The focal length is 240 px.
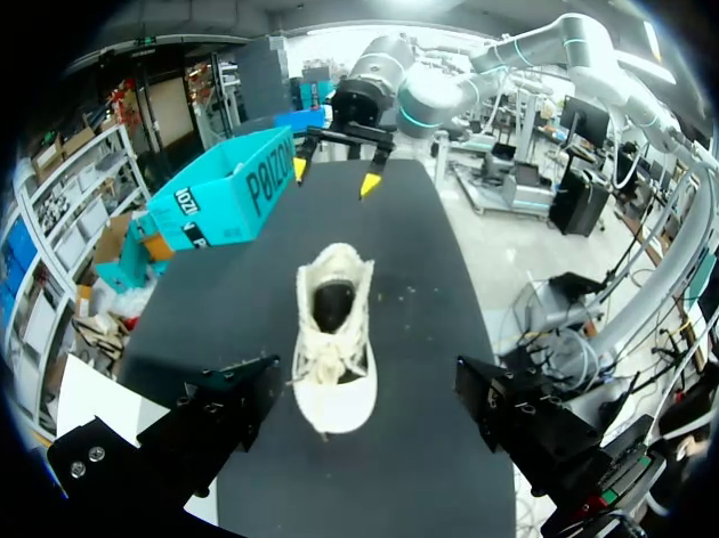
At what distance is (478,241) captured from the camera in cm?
152.3

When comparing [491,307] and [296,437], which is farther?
[491,307]

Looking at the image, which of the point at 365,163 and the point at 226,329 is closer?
the point at 226,329

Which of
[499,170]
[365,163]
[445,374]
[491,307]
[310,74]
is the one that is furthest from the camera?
[499,170]

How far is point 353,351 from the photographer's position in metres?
0.236

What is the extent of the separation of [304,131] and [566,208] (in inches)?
82.20

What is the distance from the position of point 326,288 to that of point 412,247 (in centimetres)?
21.8

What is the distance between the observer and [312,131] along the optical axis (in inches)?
12.37

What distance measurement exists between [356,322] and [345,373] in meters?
0.056

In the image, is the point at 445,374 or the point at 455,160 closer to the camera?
the point at 445,374

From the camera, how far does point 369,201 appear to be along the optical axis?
56.2 centimetres

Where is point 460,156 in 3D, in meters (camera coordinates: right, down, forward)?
(1.229, -1.395, 2.561)

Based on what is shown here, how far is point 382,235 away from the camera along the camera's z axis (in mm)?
469

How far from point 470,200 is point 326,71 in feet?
5.294

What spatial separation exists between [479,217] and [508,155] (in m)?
0.895

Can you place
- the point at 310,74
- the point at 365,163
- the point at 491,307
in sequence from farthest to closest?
the point at 310,74, the point at 491,307, the point at 365,163

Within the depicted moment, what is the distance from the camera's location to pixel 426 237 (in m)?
0.460

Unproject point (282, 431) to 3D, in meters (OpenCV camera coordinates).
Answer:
(-0.094, 0.193, 0.230)

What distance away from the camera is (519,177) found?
1519mm

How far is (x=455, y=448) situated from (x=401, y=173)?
682 mm

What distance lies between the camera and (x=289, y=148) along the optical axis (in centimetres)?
65.8

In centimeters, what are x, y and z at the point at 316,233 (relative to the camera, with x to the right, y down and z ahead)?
(-8.7, -7.3, 48.4)

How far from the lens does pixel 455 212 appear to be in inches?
69.35
